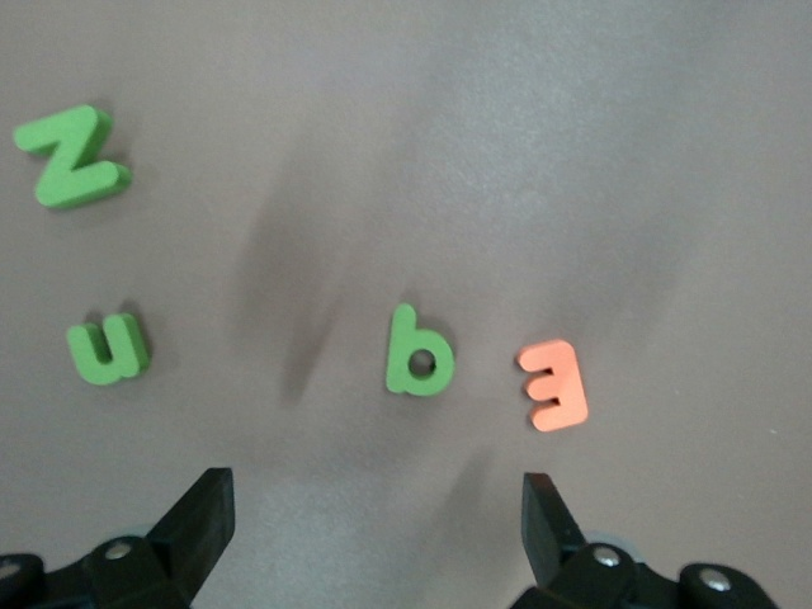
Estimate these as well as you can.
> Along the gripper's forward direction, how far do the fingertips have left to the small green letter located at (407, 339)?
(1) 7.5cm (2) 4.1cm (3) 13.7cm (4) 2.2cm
4
